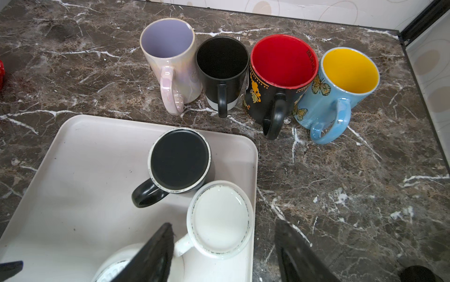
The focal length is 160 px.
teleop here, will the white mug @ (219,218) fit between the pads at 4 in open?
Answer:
yes
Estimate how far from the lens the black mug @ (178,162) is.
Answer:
8 in
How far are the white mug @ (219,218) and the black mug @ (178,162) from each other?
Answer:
3 in
